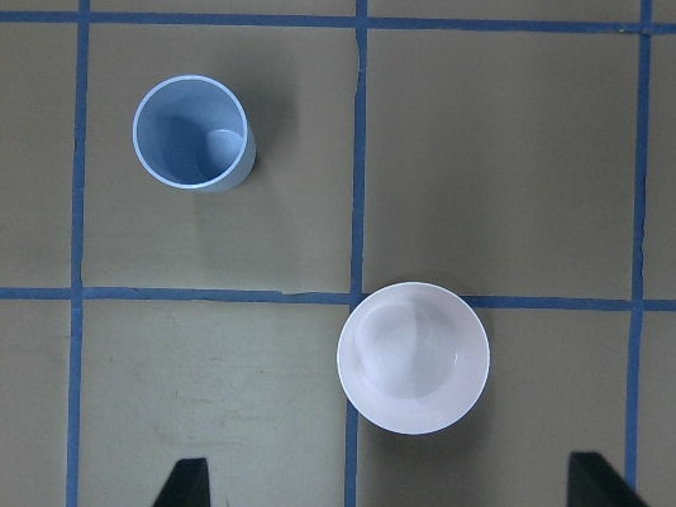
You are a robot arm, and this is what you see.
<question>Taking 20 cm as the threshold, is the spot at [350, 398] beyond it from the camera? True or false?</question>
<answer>True.</answer>
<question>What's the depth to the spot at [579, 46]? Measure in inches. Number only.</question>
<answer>20</answer>
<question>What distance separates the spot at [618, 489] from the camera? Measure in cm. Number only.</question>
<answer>12</answer>
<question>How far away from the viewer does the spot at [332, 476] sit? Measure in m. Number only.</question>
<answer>0.51</answer>
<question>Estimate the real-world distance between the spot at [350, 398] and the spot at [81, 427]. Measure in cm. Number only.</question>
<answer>24</answer>
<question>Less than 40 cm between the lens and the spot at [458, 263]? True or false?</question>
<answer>False.</answer>
